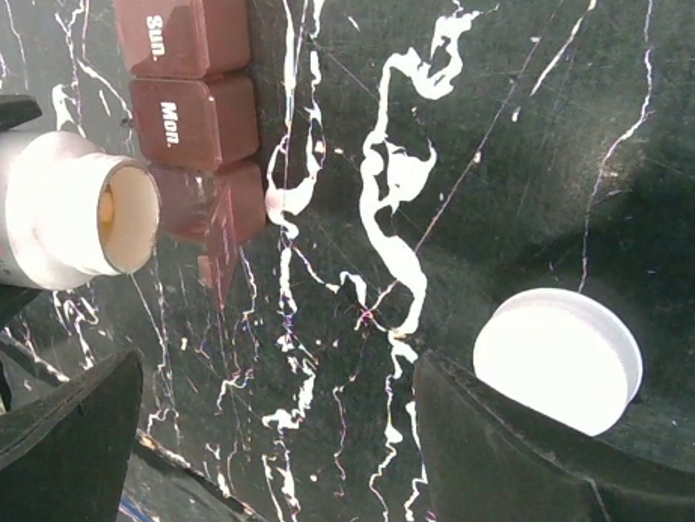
- left or right of the gripper, the brown pill box at (181, 23)? Reply in plain English.
- To bring the tool in line with the brown pill box at (181, 23), nudge it left.
- left or right of the gripper, the white bottle at (27, 210)? Reply in plain English.
- To bring the tool in line with the white bottle at (27, 210), nudge it left.
- left or right of the gripper, the white cap at (554, 350)? Reply in plain English.
- To bring the tool in line with the white cap at (554, 350), nudge it right.
- Let me know the depth of the white bottle at (27, 210). No need to be exact. Reply in plain English.
- Seen from the camera, the white bottle at (27, 210) lies at a depth of 167 mm.
